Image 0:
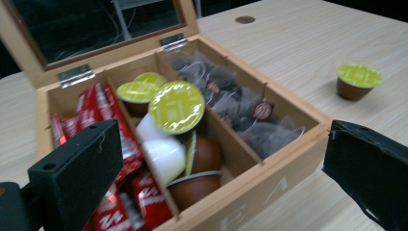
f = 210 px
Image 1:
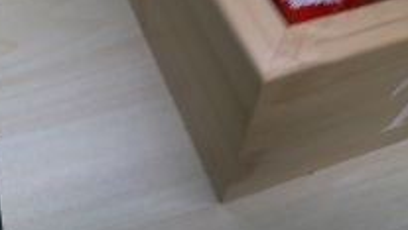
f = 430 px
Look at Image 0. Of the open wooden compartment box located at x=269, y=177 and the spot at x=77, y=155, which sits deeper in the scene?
the open wooden compartment box located at x=269, y=177
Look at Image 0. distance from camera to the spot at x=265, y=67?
14.6 inches
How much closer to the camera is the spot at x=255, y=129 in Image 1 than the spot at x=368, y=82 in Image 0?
6.4 inches
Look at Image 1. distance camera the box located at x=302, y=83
3.9 inches
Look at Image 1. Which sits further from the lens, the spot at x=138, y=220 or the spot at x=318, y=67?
the spot at x=138, y=220
